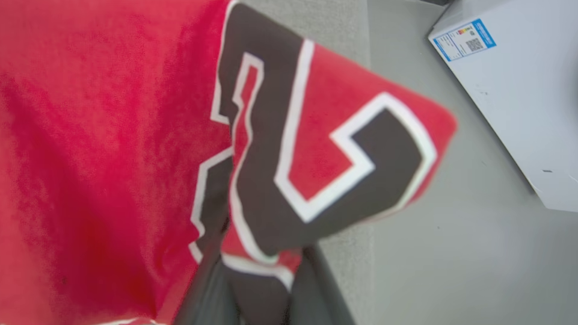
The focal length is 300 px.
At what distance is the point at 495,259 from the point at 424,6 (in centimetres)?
73.8

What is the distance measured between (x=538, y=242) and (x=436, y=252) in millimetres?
476

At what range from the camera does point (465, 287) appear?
2.708ft

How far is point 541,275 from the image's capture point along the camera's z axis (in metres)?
0.97

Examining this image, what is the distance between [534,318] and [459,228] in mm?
433

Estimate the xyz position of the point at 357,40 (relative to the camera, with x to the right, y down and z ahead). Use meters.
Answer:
(0.049, -0.090, 0.222)

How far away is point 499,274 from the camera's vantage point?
34.89 inches

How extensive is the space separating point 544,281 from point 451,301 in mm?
425

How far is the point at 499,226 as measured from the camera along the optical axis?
0.91m

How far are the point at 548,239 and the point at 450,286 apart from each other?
46.9 centimetres

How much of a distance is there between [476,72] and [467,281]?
1.815ft

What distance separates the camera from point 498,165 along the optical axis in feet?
3.00

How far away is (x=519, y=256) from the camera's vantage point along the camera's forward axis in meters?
0.94

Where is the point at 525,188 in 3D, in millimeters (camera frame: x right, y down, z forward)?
(744, 81, 975)

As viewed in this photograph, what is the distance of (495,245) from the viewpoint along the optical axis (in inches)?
35.20

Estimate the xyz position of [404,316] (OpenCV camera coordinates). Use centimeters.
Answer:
(26.6, 35.6, 69.1)

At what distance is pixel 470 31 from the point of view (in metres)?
0.71

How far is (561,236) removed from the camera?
1.01m
